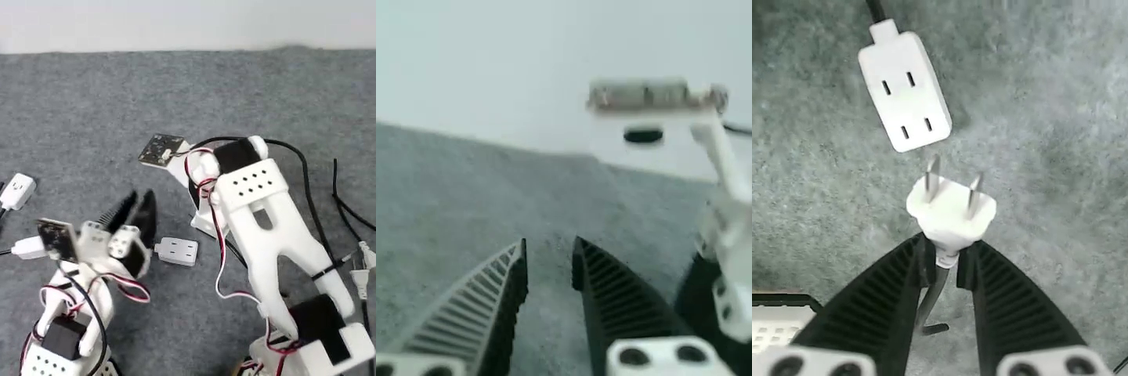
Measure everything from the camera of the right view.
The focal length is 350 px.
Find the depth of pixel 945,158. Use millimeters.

Depth: 197 mm.

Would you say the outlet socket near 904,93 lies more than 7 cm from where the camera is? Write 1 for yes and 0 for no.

1

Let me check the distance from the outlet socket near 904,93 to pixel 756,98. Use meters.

Around 0.080 m.

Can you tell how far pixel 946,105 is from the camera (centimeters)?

18.4 cm from the camera.

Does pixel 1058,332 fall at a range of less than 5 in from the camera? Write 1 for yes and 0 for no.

1

